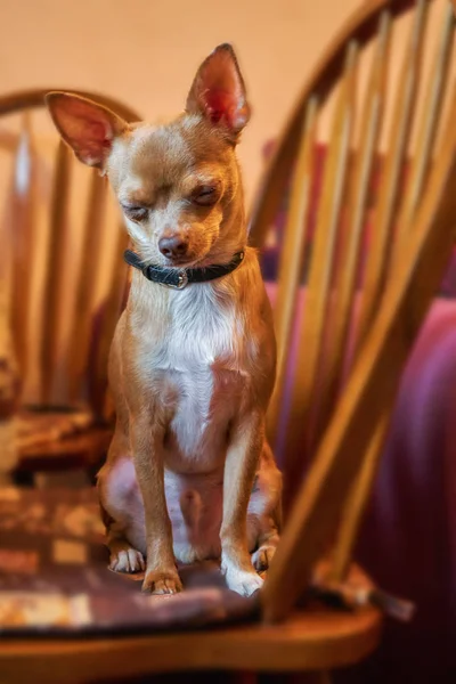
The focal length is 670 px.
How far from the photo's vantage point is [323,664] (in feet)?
1.62

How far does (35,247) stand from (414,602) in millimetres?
974

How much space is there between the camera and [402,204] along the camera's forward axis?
0.76 meters

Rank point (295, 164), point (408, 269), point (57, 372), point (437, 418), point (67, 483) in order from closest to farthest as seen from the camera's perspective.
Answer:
point (408, 269) < point (437, 418) < point (67, 483) < point (295, 164) < point (57, 372)

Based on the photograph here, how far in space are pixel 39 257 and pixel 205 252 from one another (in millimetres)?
959

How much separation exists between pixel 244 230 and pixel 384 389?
166 millimetres

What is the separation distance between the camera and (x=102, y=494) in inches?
21.4

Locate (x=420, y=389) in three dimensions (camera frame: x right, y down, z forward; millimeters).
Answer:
(204, 50, 711)

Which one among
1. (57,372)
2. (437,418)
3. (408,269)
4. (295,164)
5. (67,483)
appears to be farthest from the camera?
(57,372)

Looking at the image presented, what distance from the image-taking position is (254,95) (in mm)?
1510

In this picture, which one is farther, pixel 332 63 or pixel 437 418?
pixel 332 63

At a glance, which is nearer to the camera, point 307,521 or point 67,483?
point 307,521

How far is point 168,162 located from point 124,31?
1.11 metres

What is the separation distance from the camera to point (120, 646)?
0.47 metres

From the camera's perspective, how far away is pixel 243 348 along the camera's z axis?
19.7 inches

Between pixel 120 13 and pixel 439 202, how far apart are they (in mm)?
1182

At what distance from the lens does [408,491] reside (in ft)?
2.45

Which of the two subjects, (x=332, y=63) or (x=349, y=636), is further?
(x=332, y=63)

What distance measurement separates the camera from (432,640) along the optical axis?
75 cm

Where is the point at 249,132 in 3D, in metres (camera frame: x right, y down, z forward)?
(0.05, -0.46, 1.46)

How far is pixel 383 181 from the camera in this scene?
0.78 meters

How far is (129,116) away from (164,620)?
50 centimetres

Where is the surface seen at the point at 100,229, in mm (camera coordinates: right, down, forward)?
(-218, -192, 1146)
